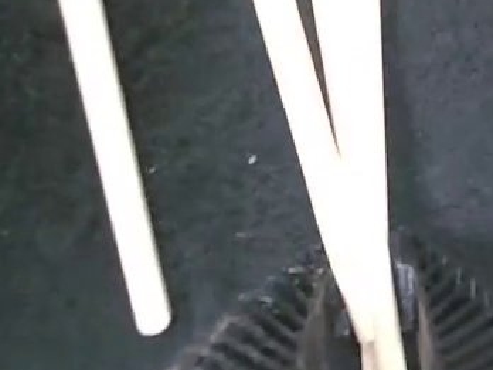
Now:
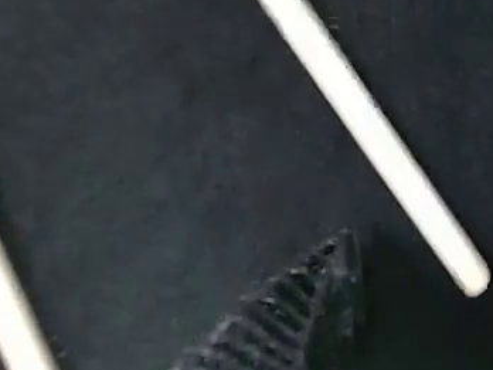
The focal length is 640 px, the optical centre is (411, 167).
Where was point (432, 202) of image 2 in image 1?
out of view
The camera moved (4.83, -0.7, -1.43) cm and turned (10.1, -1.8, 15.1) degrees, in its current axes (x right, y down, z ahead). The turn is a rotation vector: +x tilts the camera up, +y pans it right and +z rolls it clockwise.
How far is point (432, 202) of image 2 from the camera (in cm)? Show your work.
Same point in image 1: out of view, so can't triangulate
Depth ≈ 13.3 cm
